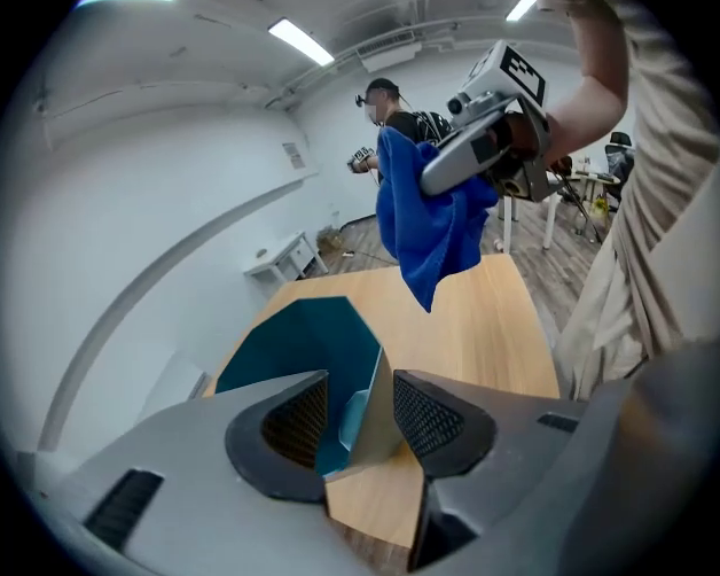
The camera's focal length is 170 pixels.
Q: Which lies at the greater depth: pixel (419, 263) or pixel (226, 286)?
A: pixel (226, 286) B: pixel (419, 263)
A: A
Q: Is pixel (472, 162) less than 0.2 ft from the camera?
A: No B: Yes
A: A
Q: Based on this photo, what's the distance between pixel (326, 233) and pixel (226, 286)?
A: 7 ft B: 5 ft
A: A
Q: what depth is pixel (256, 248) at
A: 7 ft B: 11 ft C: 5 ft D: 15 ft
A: A
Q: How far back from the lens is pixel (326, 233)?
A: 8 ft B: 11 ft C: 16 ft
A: B
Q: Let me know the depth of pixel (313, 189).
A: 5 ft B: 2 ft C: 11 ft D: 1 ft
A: C
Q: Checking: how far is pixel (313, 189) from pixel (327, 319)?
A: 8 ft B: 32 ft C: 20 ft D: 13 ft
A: D
